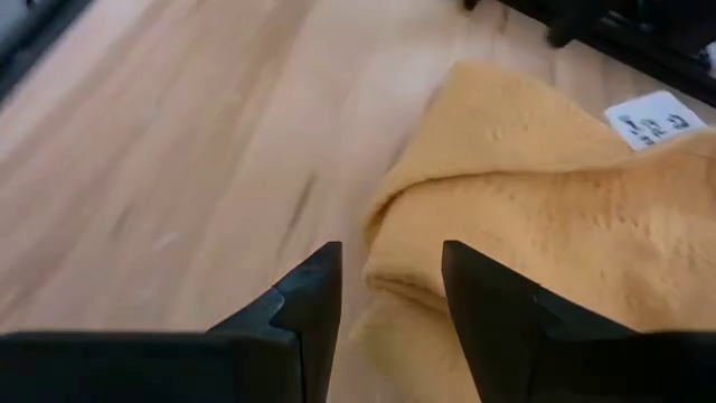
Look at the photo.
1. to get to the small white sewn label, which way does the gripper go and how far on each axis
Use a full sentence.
The fingertips will meet the small white sewn label after a gripper-frame move of 21.1 cm to the right, 2.0 cm up and 17.8 cm forward.
